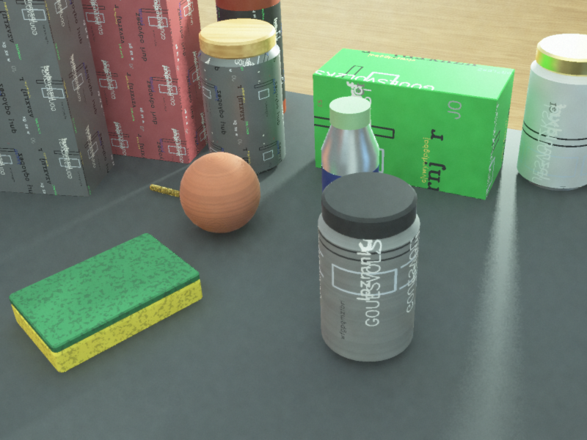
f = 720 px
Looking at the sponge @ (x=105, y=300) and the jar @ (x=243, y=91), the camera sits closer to the sponge.
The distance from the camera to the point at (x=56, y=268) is five hundred seventy-eight millimetres.
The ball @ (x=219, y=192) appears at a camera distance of five hundred sixty-six millimetres.
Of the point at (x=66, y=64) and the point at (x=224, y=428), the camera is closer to the point at (x=224, y=428).
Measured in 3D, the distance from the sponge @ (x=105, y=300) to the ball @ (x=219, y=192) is one hundred twenty-four millimetres.
